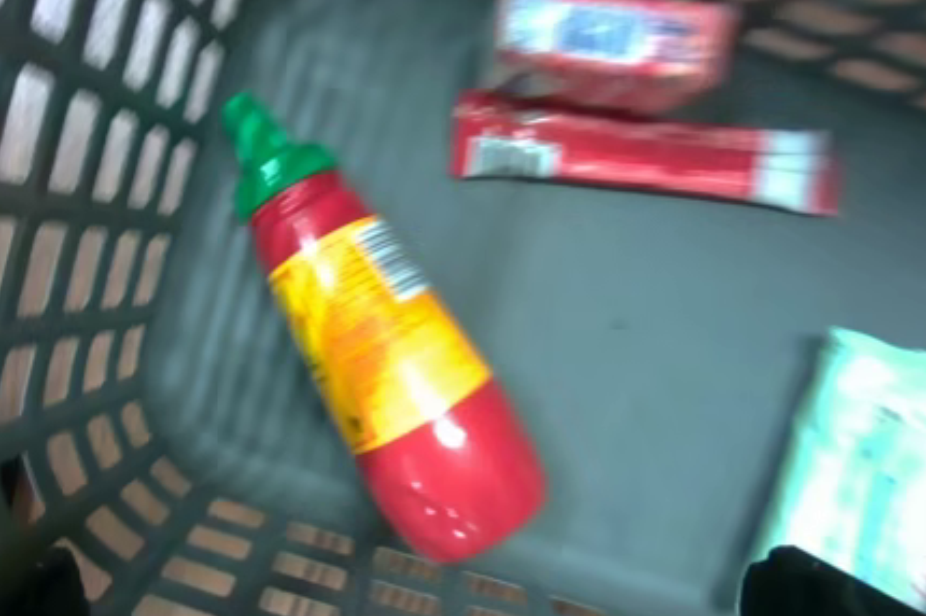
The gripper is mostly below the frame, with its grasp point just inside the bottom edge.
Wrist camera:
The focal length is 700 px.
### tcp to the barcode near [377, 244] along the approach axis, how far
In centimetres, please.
About 16.2 cm

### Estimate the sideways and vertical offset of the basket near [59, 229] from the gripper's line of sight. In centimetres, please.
Left: 10.1 cm, then up: 1.5 cm

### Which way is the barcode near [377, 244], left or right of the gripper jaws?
Left

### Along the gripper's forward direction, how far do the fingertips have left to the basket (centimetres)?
About 11.7 cm

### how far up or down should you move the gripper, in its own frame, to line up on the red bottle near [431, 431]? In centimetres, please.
Down: 5.6 cm

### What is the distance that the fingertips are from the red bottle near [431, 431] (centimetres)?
About 13.4 cm

